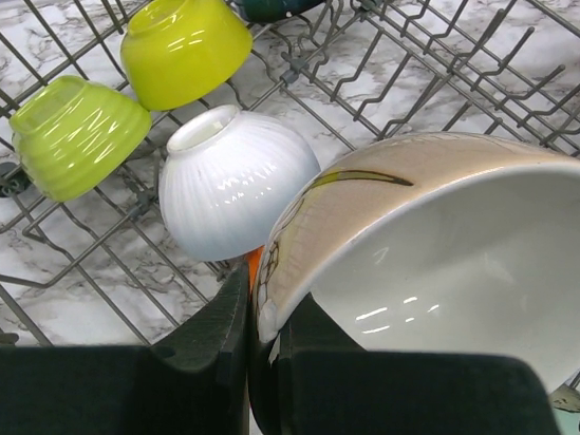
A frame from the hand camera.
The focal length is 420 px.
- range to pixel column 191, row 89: 31.8 centimeters
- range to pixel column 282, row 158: 26.2 centimeters
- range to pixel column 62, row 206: 35.0 centimeters
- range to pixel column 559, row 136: 42.5 centimeters
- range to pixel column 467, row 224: 15.6 centimeters
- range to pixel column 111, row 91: 31.2 centimeters
